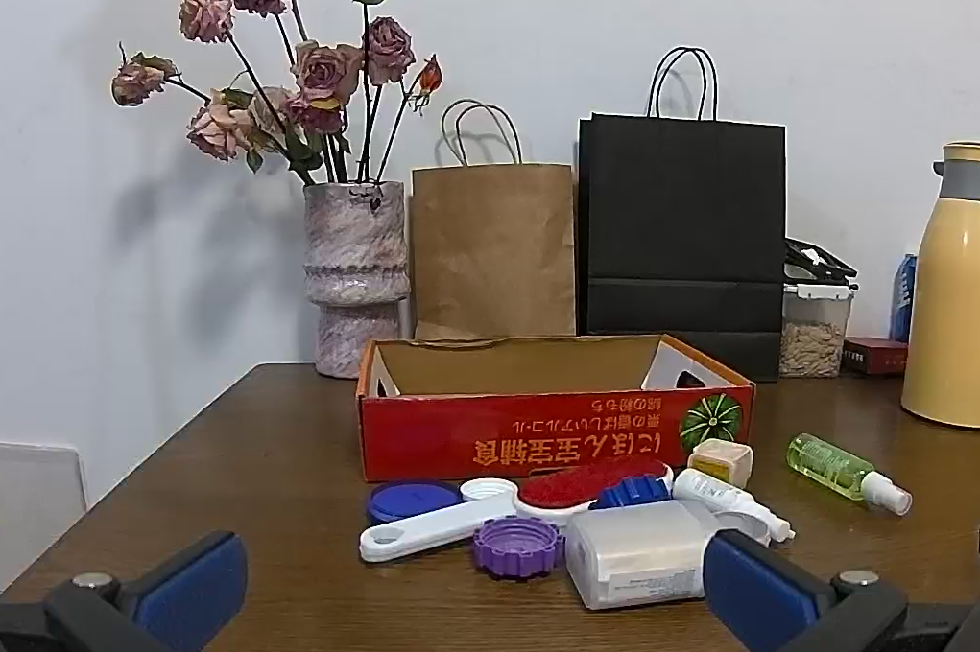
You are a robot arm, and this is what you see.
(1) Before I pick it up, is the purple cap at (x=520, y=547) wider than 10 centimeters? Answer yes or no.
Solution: No
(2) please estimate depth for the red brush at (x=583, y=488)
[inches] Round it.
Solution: 19 inches
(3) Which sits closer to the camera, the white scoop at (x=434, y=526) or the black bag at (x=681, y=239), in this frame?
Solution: The white scoop
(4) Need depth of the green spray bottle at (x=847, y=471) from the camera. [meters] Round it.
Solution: 0.50 meters
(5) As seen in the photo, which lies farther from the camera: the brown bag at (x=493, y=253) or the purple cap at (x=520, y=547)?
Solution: The brown bag
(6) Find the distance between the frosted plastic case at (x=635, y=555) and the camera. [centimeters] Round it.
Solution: 37 centimeters
